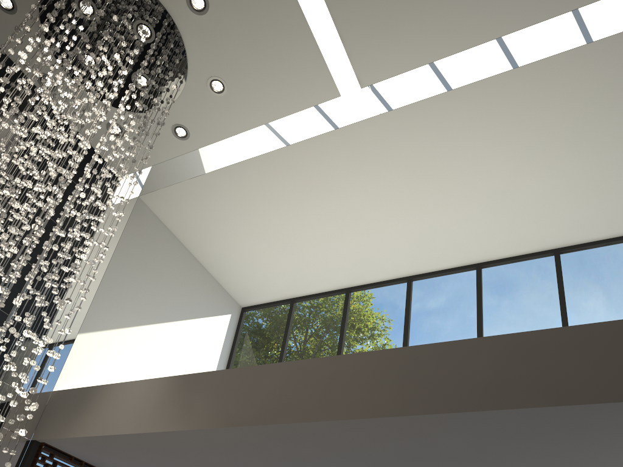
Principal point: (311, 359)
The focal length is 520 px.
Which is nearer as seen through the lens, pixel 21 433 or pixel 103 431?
pixel 21 433

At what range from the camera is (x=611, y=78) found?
170 inches

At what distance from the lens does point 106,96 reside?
4.59m

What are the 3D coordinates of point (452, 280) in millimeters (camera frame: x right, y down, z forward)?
(1749, -975, 6487)

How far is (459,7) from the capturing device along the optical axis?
404cm

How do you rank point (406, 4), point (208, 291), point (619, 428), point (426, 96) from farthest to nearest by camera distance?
point (208, 291)
point (426, 96)
point (406, 4)
point (619, 428)

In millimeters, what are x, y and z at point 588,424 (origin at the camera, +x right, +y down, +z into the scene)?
(1535, 362, 2907)

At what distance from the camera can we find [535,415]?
114 inches

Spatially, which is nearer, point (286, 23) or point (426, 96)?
point (286, 23)

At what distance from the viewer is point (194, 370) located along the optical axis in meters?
6.85

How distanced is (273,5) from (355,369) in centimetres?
306

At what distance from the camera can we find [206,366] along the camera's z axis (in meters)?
7.07

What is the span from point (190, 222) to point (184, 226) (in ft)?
0.40

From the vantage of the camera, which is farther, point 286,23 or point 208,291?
point 208,291

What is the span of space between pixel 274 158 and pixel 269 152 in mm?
87

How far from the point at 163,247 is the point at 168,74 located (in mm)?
2237

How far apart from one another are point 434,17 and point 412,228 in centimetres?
230

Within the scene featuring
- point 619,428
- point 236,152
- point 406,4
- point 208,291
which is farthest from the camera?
point 208,291

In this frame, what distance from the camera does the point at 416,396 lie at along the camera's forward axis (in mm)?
3191

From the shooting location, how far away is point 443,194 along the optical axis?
560 cm

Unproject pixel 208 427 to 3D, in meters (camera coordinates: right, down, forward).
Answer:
(-0.75, 0.50, 3.83)

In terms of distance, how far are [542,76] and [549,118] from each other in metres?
0.42

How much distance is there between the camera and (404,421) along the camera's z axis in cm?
322
